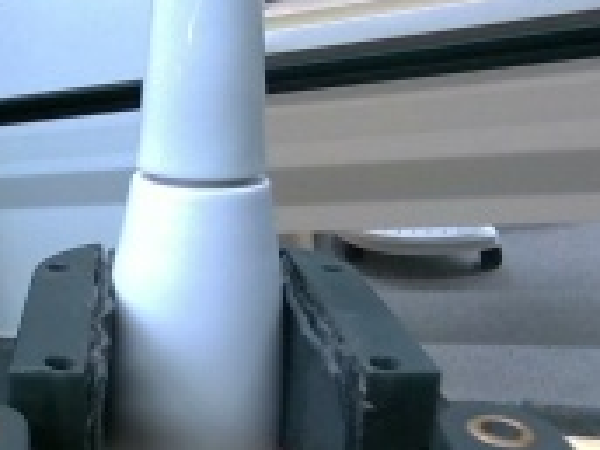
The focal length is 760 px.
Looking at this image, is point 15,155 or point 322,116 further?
point 15,155

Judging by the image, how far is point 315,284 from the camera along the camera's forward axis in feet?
0.317

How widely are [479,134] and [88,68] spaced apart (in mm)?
701

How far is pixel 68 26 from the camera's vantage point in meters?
1.390

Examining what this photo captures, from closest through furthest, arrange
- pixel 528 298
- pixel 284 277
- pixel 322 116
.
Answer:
pixel 284 277, pixel 322 116, pixel 528 298

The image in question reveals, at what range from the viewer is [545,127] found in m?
1.300

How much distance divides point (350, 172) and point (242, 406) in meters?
1.310

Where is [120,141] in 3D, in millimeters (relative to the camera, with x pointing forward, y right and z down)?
(1436, -345, -163)

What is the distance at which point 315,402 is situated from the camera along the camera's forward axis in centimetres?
8.6

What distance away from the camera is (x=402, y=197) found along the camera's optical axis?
4.590ft

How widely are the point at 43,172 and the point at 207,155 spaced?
1.495 m

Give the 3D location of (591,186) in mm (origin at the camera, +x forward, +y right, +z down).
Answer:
(1326, 442, -58)

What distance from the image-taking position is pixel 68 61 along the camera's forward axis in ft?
4.641

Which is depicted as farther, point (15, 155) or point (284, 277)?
point (15, 155)

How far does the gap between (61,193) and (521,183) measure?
2.778 ft

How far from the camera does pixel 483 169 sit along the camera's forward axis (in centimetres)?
135.0

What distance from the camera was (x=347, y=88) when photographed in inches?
52.36

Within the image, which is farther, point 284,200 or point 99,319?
point 284,200

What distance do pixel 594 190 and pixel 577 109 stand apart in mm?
137

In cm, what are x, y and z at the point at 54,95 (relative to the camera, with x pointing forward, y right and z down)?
(112.1, -37.4, -20.0)

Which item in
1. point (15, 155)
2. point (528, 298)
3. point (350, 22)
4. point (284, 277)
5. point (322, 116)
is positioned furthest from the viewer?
point (528, 298)

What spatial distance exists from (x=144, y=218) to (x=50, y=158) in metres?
1.473

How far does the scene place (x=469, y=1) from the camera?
119.7cm
